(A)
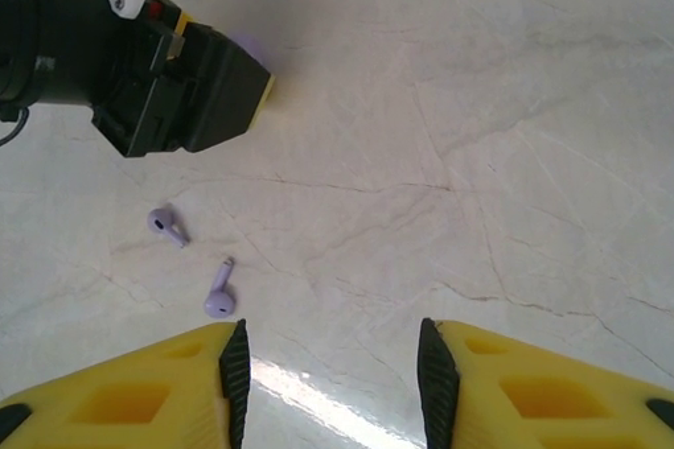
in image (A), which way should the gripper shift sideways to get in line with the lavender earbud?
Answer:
left
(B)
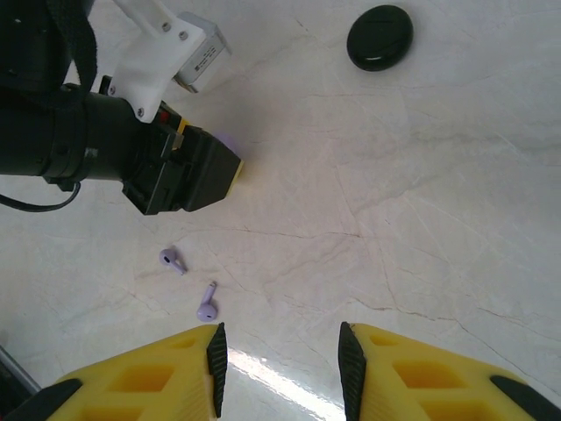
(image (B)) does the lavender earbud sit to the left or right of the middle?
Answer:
left
